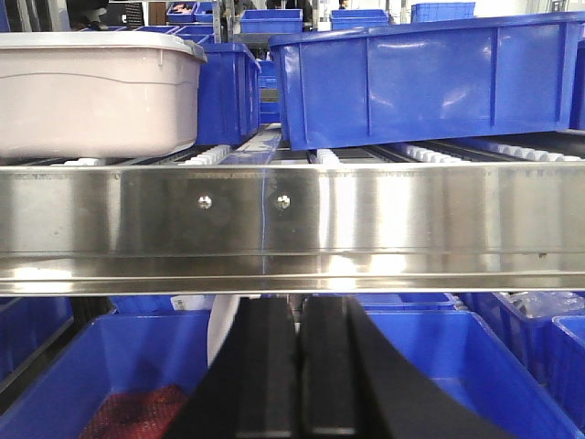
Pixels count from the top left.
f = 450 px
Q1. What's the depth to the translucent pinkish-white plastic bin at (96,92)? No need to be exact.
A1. approx. 0.56 m

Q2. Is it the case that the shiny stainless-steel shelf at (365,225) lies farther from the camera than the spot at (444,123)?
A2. nope

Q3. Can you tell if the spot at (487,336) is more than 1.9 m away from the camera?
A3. nope

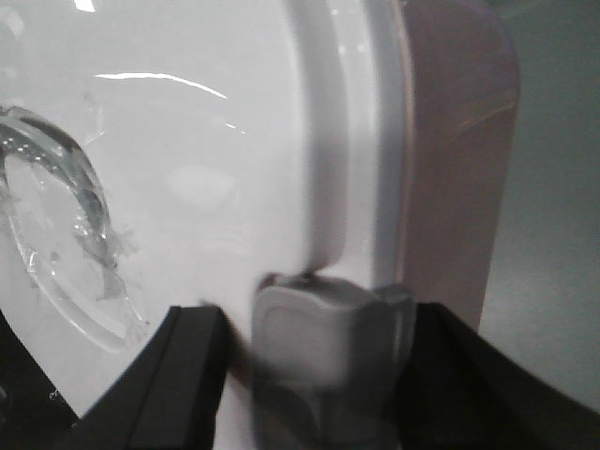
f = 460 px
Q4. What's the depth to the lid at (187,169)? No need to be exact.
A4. approx. 0.10 m

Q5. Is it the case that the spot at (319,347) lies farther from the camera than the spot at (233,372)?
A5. nope

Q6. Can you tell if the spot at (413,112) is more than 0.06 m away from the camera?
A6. yep

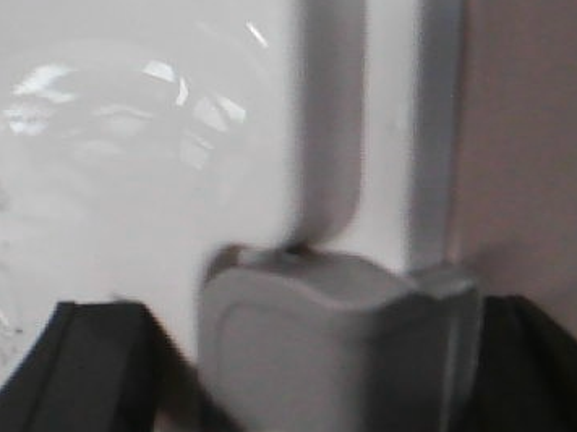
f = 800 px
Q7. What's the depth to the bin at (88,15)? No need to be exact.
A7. approx. 0.10 m

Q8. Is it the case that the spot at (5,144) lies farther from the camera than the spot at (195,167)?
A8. yep

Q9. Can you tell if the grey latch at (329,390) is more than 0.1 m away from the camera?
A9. nope

